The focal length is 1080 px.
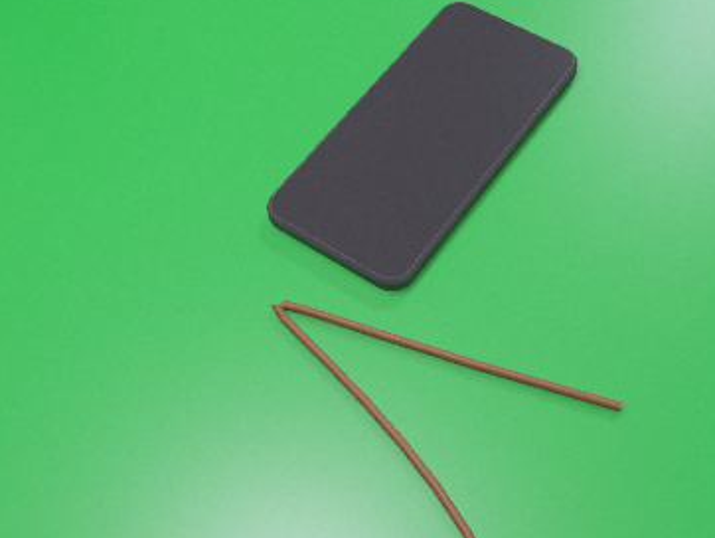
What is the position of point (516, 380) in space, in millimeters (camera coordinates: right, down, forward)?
(59, 42, 399)

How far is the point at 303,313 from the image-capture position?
42.1 cm

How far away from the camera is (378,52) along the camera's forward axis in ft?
1.624

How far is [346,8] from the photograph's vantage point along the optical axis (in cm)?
51.1

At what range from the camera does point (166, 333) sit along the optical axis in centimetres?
42.4

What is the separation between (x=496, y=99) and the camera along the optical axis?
0.465m

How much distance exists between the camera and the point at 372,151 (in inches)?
17.89

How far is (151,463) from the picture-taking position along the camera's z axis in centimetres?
39.5

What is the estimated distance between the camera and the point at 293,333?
0.417 m

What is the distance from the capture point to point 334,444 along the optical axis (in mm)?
394
